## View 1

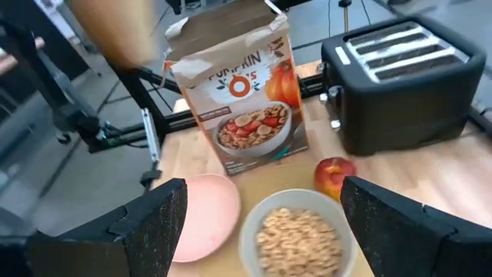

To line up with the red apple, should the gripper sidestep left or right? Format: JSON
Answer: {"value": "right"}
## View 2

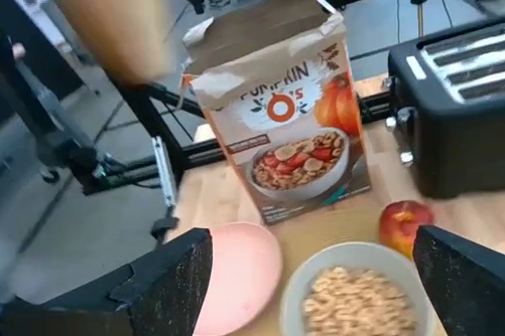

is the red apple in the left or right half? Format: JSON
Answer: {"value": "right"}
